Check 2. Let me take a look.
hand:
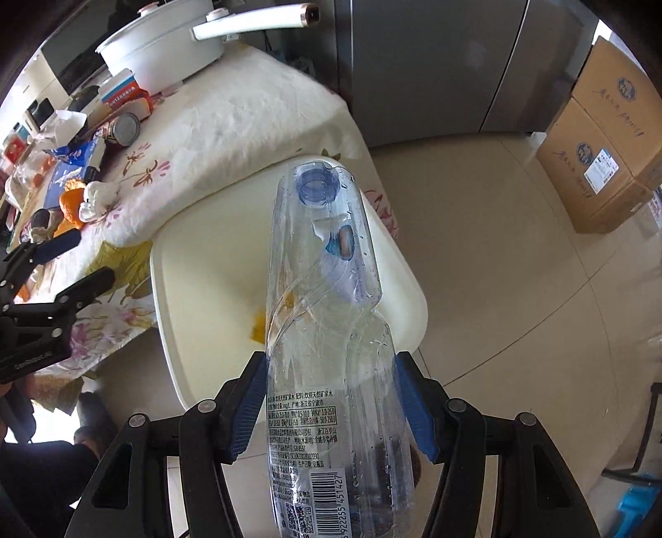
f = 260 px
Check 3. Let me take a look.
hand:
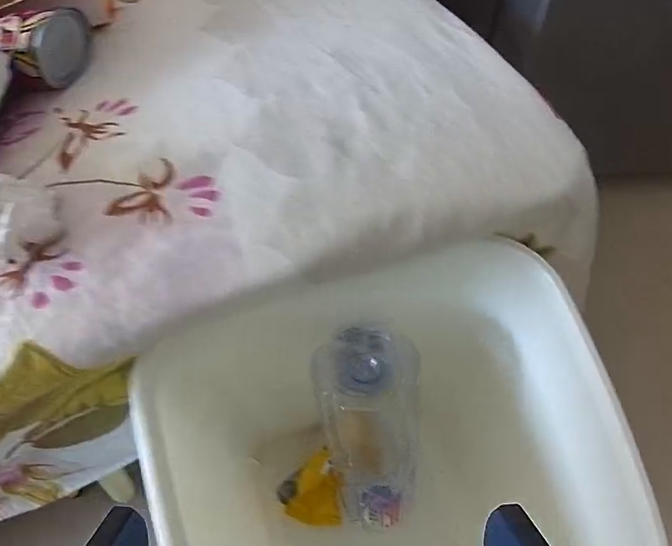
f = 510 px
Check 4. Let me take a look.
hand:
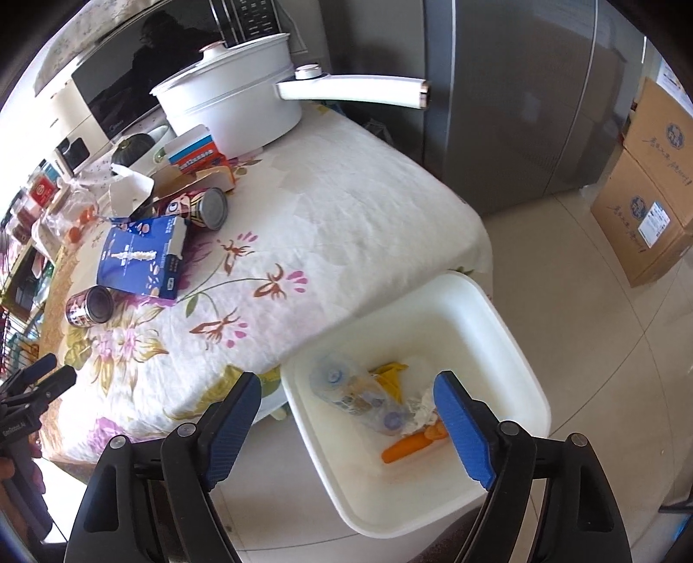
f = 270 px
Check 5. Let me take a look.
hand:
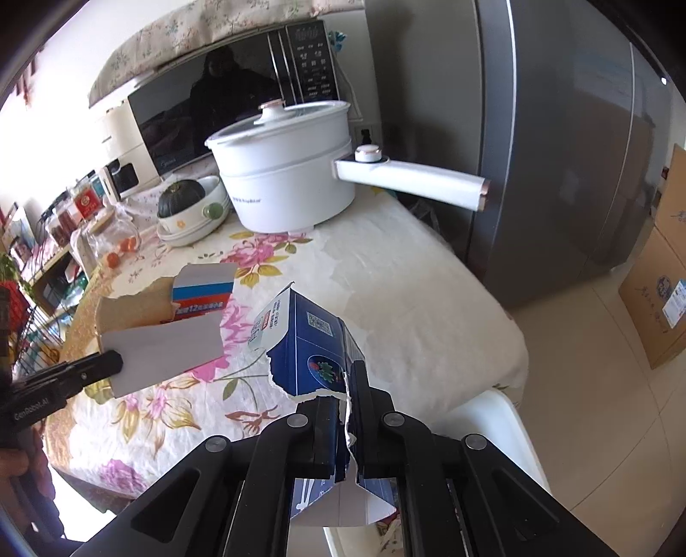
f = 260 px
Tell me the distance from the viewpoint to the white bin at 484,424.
The camera is separated from the white bin at 484,424 by 27.2 cm.

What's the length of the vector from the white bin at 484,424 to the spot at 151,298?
The distance from the white bin at 484,424 to the spot at 151,298 is 37.7 cm.

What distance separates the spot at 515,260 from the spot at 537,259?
The distance separating the spot at 515,260 and the spot at 537,259 is roughly 7.3 cm.

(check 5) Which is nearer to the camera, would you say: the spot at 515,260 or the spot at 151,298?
From the camera's viewpoint, the closer of the spot at 515,260 and the spot at 151,298 is the spot at 151,298.

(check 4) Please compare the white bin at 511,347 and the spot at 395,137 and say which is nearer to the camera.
Comparing the white bin at 511,347 with the spot at 395,137, the nearer to the camera is the white bin at 511,347.

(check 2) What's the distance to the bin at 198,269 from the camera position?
The bin at 198,269 appears at a camera distance of 26.1 cm.

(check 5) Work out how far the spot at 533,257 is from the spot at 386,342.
As the crow flies, the spot at 533,257 to the spot at 386,342 is 39.9 cm.

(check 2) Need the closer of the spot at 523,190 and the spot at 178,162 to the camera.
Looking at the spot at 523,190 and the spot at 178,162, what sits nearer the lens is the spot at 178,162.

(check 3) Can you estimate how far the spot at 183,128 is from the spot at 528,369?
The Euclidean distance from the spot at 528,369 to the spot at 183,128 measures 23.3 cm.

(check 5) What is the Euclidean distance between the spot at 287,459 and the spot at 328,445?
Taking depth into account, the spot at 287,459 and the spot at 328,445 are 1.3 cm apart.

